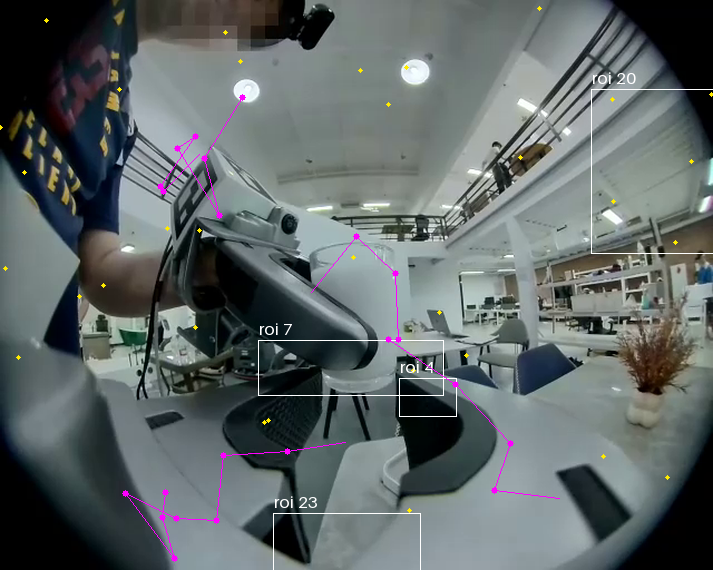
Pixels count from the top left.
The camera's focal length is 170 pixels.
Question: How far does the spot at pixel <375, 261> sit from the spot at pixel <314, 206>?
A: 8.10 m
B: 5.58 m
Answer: A

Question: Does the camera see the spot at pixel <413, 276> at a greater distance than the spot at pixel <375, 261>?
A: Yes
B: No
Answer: A

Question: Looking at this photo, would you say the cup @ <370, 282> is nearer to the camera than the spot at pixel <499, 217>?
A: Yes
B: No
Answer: A

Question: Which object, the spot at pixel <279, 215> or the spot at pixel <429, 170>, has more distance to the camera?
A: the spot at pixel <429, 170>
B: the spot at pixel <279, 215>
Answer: A

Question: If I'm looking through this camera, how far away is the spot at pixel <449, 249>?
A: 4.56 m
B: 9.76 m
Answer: A

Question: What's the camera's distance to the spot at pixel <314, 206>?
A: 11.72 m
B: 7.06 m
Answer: B

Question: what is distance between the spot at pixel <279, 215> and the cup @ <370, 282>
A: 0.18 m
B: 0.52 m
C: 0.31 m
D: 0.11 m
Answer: D

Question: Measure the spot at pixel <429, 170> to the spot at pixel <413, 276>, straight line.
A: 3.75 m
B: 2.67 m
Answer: A

